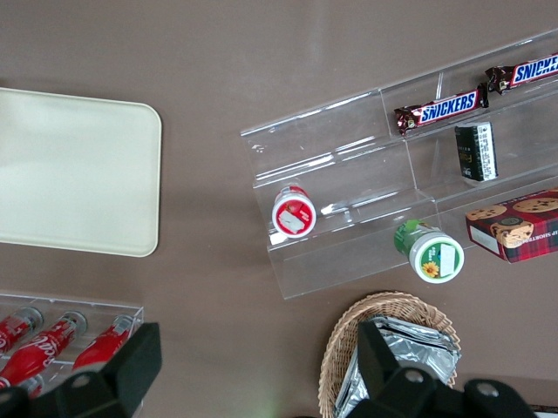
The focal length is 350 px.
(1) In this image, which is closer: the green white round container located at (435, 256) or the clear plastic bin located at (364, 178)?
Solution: green white round container
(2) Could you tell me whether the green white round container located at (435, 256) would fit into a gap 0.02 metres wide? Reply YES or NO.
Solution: NO.
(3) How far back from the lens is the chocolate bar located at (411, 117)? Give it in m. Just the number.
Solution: 0.485
